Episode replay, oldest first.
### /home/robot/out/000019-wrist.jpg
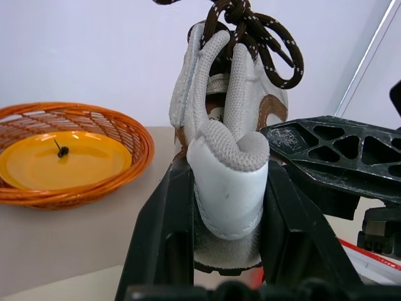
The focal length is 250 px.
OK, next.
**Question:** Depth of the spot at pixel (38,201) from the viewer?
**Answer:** 27 cm

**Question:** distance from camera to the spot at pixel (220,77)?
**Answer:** 11 cm

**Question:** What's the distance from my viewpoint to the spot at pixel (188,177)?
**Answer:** 7 cm

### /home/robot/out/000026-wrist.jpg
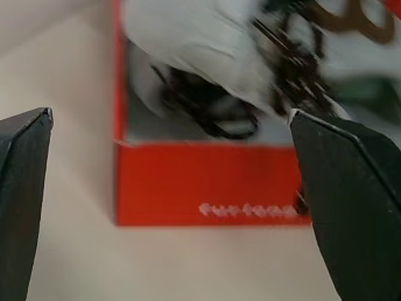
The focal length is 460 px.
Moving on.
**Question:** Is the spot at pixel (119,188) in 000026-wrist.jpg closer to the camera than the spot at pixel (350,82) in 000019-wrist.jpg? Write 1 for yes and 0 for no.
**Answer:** 1

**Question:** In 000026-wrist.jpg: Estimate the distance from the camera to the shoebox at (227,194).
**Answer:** 26 cm

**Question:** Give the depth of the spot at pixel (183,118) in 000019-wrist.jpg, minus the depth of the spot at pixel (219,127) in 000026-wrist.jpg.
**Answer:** -18 cm

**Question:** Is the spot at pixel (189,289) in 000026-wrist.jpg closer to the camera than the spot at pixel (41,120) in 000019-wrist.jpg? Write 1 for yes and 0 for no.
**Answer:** 1

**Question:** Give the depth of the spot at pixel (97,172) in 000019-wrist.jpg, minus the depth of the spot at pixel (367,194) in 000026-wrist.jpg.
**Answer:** 32 cm

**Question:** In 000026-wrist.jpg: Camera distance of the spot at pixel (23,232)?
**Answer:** 7 cm

